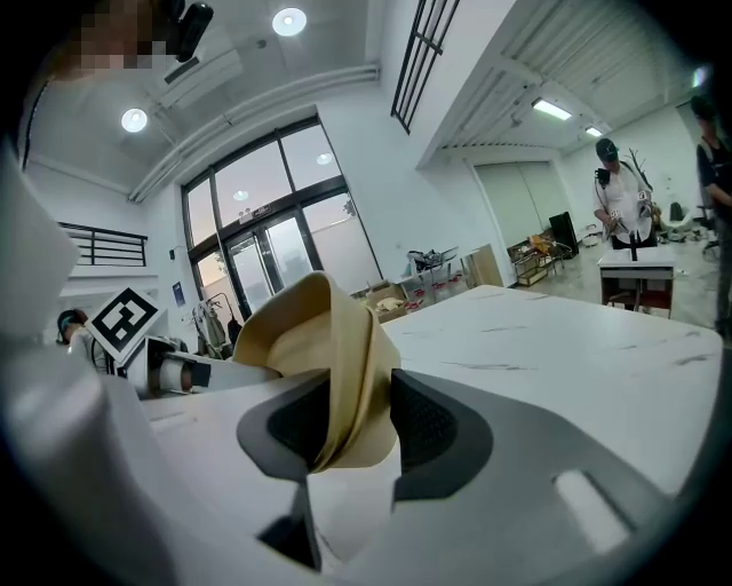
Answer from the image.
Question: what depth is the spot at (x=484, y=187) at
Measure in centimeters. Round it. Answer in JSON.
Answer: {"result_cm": 269}

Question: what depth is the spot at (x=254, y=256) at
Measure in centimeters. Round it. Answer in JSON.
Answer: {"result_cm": 275}

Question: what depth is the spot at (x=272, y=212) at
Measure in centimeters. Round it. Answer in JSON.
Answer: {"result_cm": 265}

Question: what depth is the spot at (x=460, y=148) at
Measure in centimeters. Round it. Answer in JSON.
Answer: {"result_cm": 248}

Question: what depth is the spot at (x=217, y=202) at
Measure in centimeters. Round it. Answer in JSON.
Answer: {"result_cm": 265}

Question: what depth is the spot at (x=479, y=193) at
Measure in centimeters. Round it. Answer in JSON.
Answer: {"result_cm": 258}

